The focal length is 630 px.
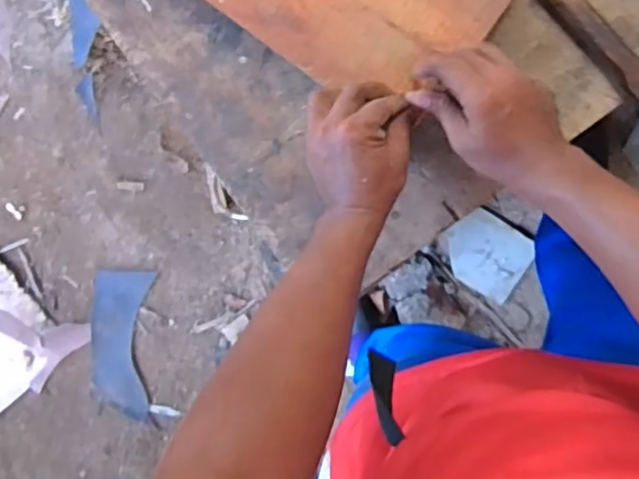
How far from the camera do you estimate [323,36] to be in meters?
0.58

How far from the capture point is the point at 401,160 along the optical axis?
53.9 cm

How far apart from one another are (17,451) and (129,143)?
0.79 m

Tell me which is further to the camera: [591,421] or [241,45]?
[241,45]

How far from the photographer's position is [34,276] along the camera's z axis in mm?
1586

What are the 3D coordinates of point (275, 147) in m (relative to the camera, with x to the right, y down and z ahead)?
(-0.045, -0.097, 0.647)

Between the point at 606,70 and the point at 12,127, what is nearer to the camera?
the point at 606,70

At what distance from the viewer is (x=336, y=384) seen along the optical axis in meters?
0.48

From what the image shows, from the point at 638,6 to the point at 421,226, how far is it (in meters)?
0.30

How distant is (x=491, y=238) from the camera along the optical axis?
54.27 inches

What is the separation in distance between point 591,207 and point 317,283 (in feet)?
0.68

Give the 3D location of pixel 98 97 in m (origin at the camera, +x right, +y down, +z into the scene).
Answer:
(-0.523, -0.342, 1.495)

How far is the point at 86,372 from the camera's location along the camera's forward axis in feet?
5.14

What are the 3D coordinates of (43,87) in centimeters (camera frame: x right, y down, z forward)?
(-66.3, -37.1, 152.0)

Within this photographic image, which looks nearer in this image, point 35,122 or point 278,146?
point 278,146

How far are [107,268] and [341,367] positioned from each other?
3.862ft

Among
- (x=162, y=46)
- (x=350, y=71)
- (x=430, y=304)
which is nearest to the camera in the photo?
(x=350, y=71)

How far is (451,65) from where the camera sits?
49.4cm

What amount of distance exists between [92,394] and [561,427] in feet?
4.44

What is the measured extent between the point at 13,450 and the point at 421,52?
1.49 m

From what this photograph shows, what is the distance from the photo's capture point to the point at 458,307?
143.9 centimetres

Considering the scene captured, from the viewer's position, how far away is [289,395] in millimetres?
431

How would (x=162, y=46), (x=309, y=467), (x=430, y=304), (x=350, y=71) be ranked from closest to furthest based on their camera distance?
(x=309, y=467)
(x=350, y=71)
(x=162, y=46)
(x=430, y=304)
